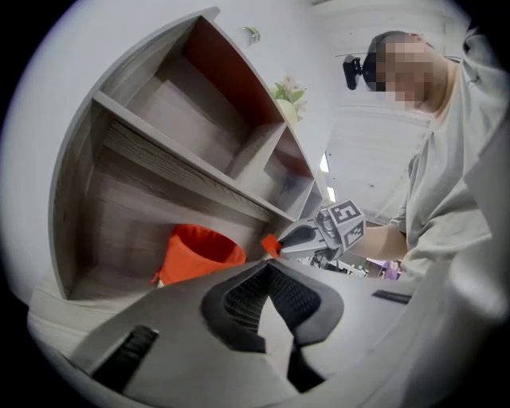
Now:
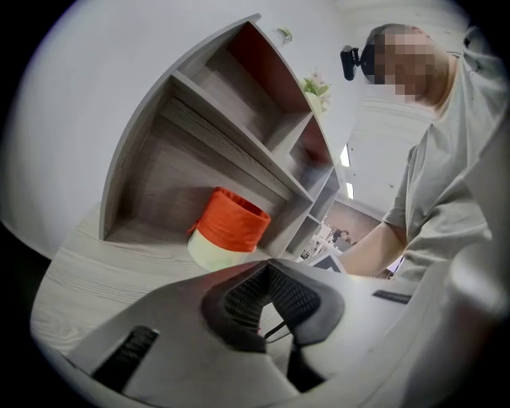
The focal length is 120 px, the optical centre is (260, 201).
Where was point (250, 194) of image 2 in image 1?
[223, 222]
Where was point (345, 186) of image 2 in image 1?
[326, 191]
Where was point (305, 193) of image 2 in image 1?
[283, 214]
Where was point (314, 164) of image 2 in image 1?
[293, 178]
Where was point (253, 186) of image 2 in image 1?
[225, 213]
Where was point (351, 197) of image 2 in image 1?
[333, 200]
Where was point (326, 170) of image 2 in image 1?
[306, 184]
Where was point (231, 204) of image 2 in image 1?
[190, 253]
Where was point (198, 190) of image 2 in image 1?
[158, 228]
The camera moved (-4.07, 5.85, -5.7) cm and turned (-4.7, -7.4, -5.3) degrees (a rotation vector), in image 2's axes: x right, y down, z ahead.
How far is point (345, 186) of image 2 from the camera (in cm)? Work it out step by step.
Same point in image 1: (326, 191)
Lens distortion: too large to triangulate
Estimated depth ~ 369.3 cm
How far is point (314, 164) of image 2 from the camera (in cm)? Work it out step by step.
Same point in image 1: (293, 178)
Lens distortion: small
With the camera's turn undone = (293, 178) rotated by (4.7, 7.4, 5.3) degrees = (314, 170)
Disparity in y = 170 - 164 = 6 px, too small to triangulate
Estimated depth ~ 59.5 cm
